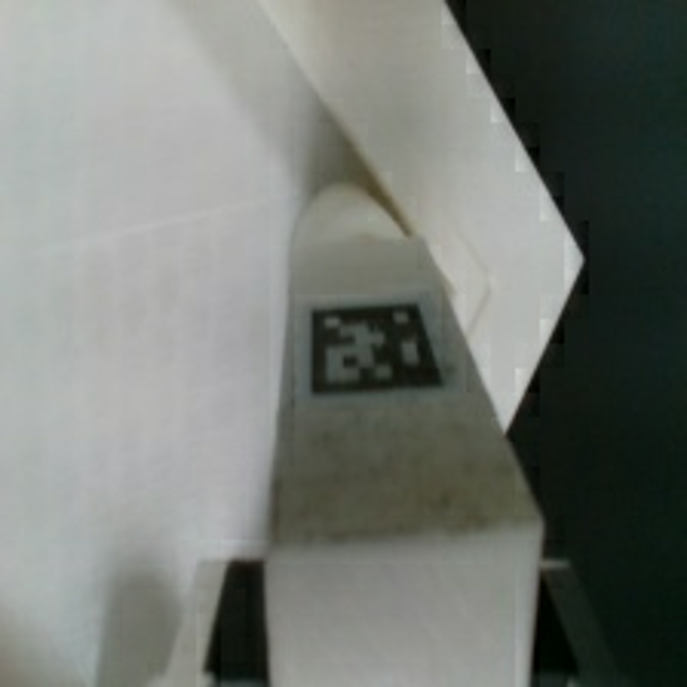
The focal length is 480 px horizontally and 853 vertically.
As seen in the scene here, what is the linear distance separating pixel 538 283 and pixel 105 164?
11.9 cm

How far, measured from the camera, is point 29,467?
140 mm

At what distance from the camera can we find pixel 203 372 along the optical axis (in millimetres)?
146

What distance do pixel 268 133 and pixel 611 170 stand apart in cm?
11.4

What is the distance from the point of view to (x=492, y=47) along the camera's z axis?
14.8cm

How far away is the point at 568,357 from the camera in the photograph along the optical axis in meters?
0.173

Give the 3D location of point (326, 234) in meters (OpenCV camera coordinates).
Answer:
(-0.006, -0.015, 0.127)

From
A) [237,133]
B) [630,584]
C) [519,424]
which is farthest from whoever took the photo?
[630,584]

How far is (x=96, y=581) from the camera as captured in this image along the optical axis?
15.0 cm

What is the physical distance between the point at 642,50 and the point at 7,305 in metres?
0.196

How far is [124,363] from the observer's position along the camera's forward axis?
0.461 feet

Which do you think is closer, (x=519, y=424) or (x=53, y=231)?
(x=53, y=231)

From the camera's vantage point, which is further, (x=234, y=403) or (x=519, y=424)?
(x=519, y=424)

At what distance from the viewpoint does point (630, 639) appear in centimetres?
20.3

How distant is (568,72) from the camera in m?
0.154

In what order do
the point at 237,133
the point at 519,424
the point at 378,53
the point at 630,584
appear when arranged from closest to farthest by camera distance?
the point at 378,53, the point at 237,133, the point at 519,424, the point at 630,584

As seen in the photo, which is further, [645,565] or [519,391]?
[645,565]

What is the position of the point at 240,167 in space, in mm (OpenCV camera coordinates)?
(-31, -27, 138)

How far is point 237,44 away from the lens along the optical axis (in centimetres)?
13.2

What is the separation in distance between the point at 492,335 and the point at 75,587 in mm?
131

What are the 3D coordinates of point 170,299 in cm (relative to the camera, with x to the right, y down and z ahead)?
(-5.1, -0.6, 14.0)

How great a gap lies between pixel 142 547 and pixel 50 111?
0.075m

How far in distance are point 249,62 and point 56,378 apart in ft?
0.243
